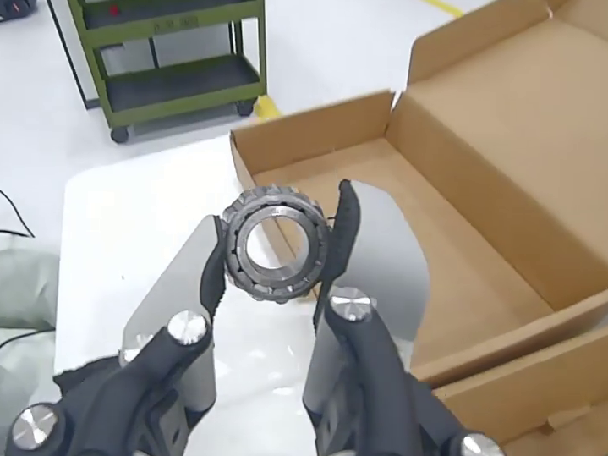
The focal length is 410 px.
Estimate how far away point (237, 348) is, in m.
0.348
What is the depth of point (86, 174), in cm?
54.1
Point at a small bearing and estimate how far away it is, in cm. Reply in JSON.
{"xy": [289, 281], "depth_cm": 12.5}
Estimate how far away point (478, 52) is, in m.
0.472
